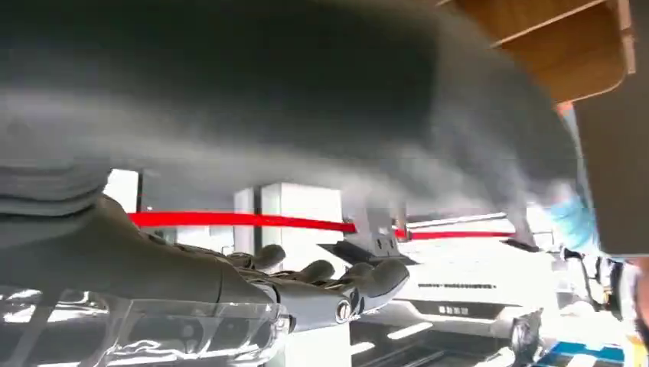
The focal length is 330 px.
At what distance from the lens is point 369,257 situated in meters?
1.485

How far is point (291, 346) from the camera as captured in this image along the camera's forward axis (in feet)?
11.336

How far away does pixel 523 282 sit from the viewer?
5.926 metres

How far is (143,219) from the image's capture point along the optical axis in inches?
41.63
